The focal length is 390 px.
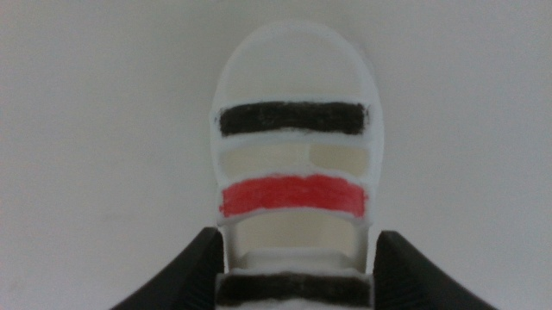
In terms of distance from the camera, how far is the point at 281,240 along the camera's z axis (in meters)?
0.10

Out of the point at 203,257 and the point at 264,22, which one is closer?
the point at 203,257

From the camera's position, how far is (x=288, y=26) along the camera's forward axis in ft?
0.53

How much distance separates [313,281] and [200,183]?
98 millimetres

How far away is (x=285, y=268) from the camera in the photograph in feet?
0.32

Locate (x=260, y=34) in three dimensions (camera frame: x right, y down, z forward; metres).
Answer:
(-0.007, -0.050, 0.162)

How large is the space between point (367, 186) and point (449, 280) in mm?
80

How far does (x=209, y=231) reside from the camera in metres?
0.11

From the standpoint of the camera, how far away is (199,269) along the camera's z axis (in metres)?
0.09

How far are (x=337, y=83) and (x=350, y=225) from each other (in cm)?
4.1

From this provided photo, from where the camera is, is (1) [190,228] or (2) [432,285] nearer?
(2) [432,285]

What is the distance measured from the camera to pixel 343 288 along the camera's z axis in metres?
0.10

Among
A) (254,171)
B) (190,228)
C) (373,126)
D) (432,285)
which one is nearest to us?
(432,285)

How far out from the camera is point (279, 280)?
0.318 feet

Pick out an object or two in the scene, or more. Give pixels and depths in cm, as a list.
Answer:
- shoe [293,129]: 10.7 cm

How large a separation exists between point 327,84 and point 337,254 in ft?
0.16

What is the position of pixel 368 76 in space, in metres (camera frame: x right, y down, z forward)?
(0.038, -0.032, 0.159)

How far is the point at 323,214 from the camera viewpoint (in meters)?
0.11
